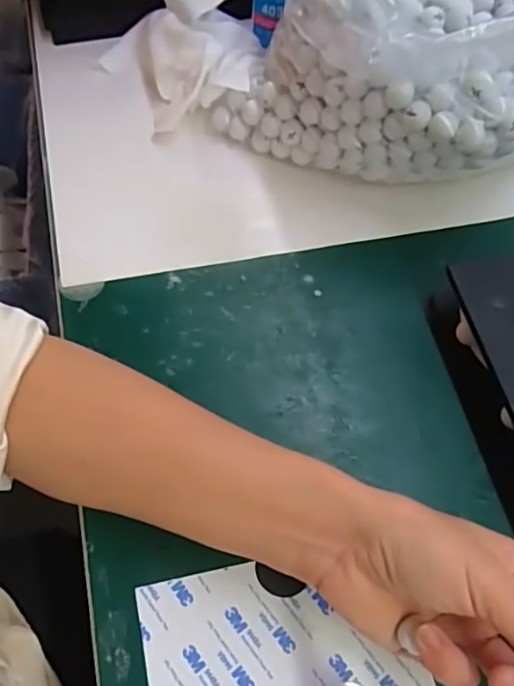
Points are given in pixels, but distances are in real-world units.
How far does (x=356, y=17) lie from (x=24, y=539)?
514mm

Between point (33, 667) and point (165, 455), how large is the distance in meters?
0.265

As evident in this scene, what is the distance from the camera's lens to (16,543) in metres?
0.521

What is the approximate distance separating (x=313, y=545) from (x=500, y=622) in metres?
0.077

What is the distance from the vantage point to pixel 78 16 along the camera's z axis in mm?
482

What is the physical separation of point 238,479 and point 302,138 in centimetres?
27.1

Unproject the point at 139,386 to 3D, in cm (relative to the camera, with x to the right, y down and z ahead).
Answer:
(-6.0, 2.5, 27.9)

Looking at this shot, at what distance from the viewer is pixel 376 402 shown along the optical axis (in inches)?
13.34

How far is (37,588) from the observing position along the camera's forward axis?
52.6 cm

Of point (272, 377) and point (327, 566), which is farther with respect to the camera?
point (272, 377)

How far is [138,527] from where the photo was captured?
11.26 inches

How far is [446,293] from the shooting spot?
0.384 m

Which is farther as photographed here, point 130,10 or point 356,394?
point 130,10

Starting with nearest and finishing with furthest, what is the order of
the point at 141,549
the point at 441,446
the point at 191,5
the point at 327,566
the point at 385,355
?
the point at 327,566, the point at 141,549, the point at 441,446, the point at 385,355, the point at 191,5

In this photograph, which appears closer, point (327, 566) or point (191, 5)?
point (327, 566)

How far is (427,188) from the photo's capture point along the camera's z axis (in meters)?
0.428

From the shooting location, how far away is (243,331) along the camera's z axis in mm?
360

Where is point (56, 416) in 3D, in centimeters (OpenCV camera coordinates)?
(-9.8, 3.8, 26.3)

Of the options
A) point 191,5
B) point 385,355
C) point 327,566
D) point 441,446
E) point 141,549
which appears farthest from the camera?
point 191,5

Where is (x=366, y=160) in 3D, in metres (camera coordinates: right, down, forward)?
(0.075, -0.120, 0.398)

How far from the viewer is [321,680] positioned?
0.254 meters

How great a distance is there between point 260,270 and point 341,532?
0.673 feet

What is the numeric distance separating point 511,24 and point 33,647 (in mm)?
507
